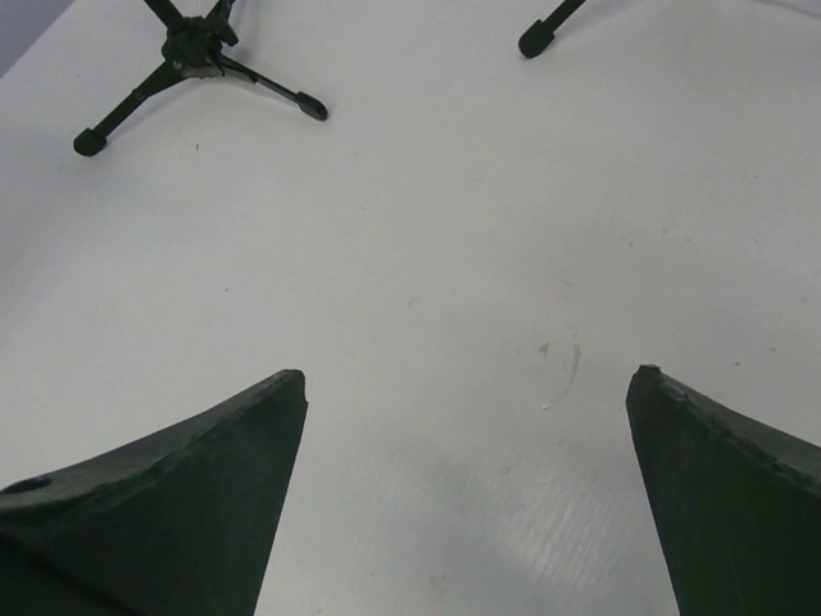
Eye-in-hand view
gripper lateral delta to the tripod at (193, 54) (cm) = 20 to the left
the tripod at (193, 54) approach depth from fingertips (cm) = 31
